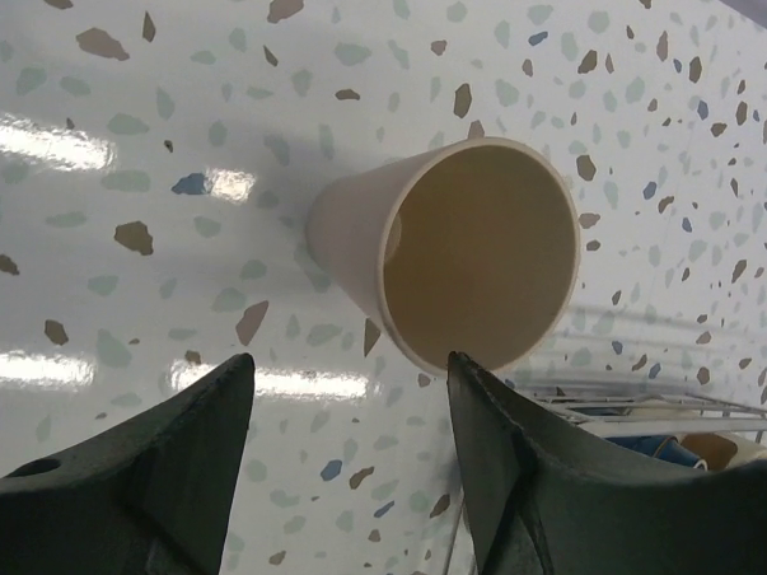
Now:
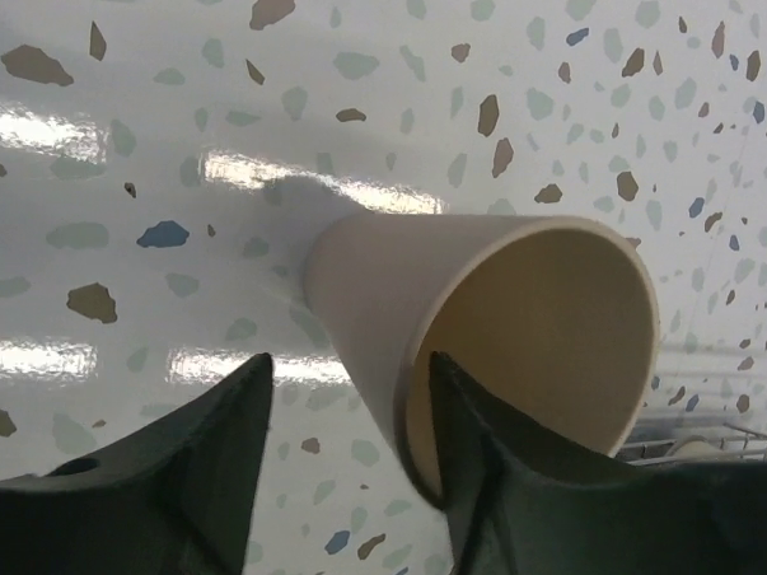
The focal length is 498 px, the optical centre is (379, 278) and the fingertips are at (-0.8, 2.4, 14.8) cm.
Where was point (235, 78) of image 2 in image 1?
[255, 60]
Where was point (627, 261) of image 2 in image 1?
[560, 193]
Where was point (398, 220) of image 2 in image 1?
[381, 171]
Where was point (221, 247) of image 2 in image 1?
[240, 198]
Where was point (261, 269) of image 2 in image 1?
[271, 218]
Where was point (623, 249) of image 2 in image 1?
[558, 181]
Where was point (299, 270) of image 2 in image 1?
[303, 221]
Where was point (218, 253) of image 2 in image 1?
[236, 203]
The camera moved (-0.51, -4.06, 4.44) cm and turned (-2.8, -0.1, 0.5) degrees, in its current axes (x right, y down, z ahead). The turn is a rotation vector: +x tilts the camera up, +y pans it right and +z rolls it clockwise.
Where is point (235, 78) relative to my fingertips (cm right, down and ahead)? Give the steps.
In image 1: (255, 60)
Lens distortion: small
With the camera's turn undone = (255, 60) rotated by (2.8, 0.1, -0.5) degrees = (251, 32)
Shift in y = 32 − 78 = -46 px
Pixels from centre = 32 − 278 = -246 px
Depth = (focal length × move down − pixels from centre × move ahead) ÷ shift = (498 × (-4.06) − (-246) × 4.44) ÷ (-46) = (-2021.88 − (-1092.24)) ÷ (-46) = -929.64 ÷ (-46) = 20.2 cm
Right of the camera = (x − centre x) × depth ÷ focal length = (235 − 379) × 20.2 ÷ 498 = -5.8 cm
Down from the camera = (y − centre y) × depth ÷ focal length = (78 − 278) × 20.2 ÷ 498 = -8.1 cm
From the fingertips = (right, down, depth) − fingertips = (-5.8, -8.1, 20.2) − (-0.8, 2.4, 14.8) = (-5.0, -10.5, 5.4) cm
If I closed now, would that point be between the fingertips? no
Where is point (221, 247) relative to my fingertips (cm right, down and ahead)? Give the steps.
In image 1: (240, 198)
Lens distortion: small
With the camera's turn undone = (240, 198) rotated by (2.8, 0.1, -0.5) degrees = (239, 174)
Shift in y = 174 − 247 = -73 px
Pixels from centre = 174 − 278 = -104 px
Depth = (focal length × move down − pixels from centre × move ahead) ÷ shift = (498 × (-4.06) − (-104) × 4.44) ÷ (-73) = (-2021.88 − (-461.76)) ÷ (-73) = -1560.12 ÷ (-73) = 21.4 cm
Right of the camera = (x − centre x) × depth ÷ focal length = (221 − 379) × 21.4 ÷ 498 = -6.8 cm
Down from the camera = (y − centre y) × depth ÷ focal length = (247 − 278) × 21.4 ÷ 498 = -1.3 cm
From the fingertips = (right, down, depth) − fingertips = (-6.8, -1.3, 21.4) − (-0.8, 2.4, 14.8) = (-6.0, -3.7, 6.6) cm
If I closed now, would that point be between the fingertips? no
